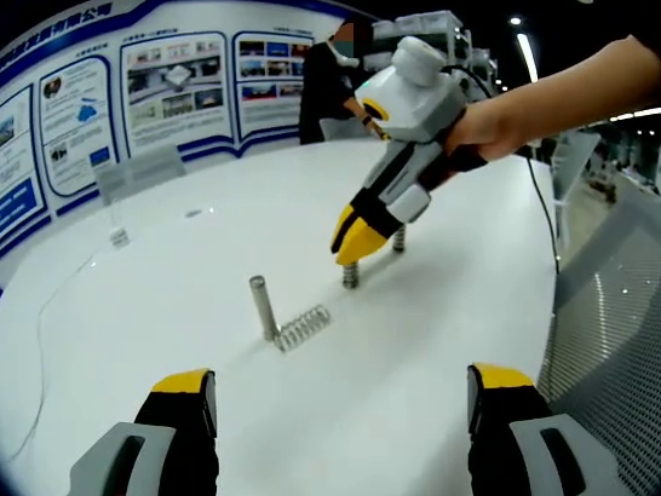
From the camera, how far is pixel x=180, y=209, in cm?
52 cm
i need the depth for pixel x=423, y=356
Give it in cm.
18 cm
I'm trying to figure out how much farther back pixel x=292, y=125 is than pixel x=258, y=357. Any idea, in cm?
223 cm
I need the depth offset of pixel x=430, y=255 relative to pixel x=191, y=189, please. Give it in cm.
-38 cm
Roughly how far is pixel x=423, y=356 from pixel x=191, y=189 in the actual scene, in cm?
75 cm
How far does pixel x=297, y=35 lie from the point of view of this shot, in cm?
197 cm
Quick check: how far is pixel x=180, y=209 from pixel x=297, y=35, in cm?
256 cm
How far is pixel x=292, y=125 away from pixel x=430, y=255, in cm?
253 cm
